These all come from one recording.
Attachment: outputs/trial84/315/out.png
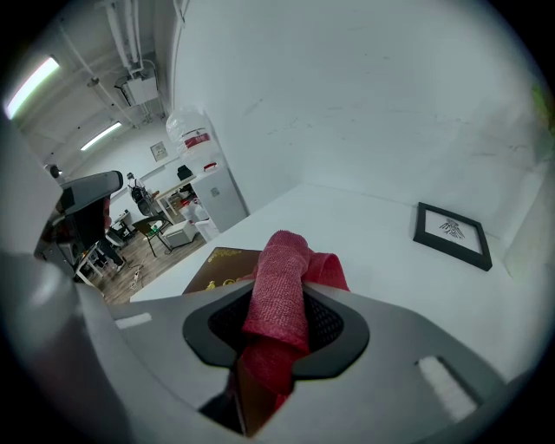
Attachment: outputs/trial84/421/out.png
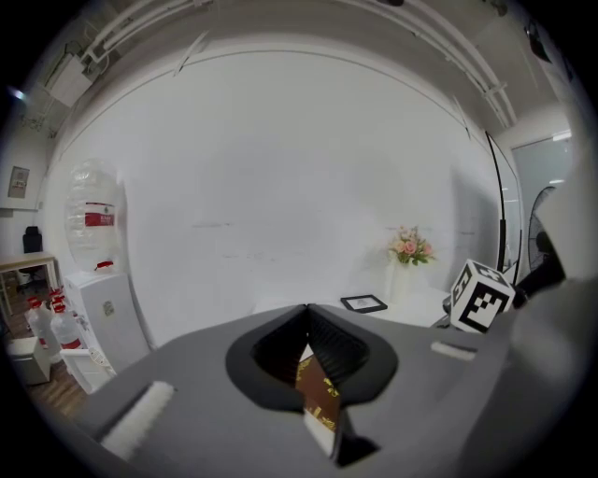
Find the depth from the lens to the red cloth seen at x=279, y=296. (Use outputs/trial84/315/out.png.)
7cm.
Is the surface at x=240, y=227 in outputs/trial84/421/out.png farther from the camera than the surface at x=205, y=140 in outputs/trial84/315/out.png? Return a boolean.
False
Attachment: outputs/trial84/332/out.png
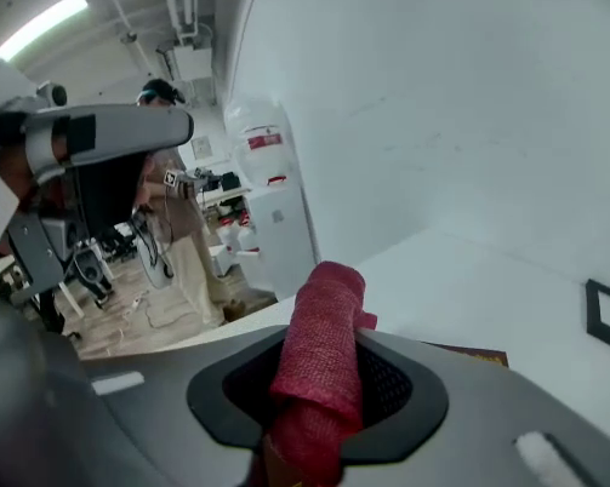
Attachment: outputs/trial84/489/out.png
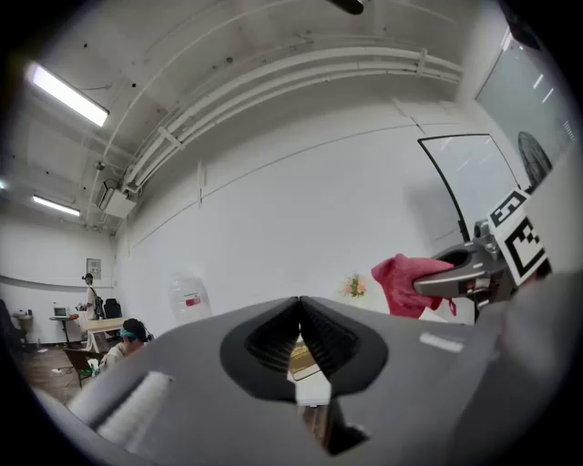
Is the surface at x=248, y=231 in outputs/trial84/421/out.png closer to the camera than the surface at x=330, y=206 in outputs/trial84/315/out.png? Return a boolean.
False
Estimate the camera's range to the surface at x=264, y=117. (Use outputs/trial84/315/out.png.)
38cm.
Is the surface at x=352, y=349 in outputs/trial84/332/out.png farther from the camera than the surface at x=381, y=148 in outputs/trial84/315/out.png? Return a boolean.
False
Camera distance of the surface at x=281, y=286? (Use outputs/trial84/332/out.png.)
107cm.
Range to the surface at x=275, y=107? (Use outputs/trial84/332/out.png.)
81cm.
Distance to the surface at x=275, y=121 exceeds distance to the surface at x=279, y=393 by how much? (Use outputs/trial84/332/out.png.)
75cm.
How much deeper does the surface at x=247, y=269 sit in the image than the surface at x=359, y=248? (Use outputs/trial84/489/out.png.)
18cm.
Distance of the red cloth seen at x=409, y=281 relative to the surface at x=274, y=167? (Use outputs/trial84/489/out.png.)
124cm.
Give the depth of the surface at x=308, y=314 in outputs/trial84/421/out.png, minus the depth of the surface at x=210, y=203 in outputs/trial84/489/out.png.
-119cm.
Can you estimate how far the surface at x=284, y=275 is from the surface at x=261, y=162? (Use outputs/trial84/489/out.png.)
105cm.
